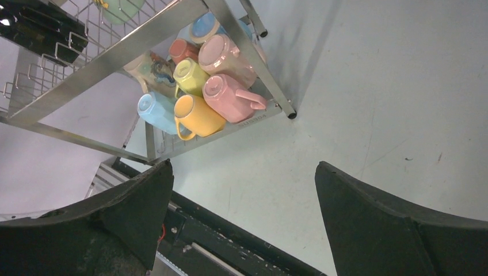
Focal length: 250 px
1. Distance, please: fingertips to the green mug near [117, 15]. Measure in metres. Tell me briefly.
Straight-line range from the fingertips to the green mug near [117, 15]: 0.331 metres.
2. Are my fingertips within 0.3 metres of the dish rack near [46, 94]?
nope
